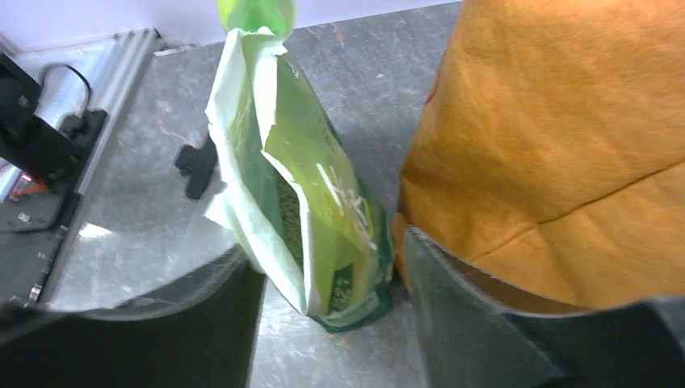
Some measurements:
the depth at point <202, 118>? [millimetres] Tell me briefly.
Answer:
Measured from the camera, point <202, 118> is 485 mm away.
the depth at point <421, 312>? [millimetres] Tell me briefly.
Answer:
Measured from the camera, point <421, 312> is 122 mm away.
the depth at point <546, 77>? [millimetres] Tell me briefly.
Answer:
Measured from the camera, point <546, 77> is 157 mm away.
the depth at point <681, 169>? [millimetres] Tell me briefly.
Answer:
Measured from the camera, point <681, 169> is 130 mm away.
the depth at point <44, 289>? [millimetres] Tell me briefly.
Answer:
Measured from the camera, point <44, 289> is 376 mm away.
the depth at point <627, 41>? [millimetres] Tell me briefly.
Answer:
Measured from the camera, point <627, 41> is 126 mm away.
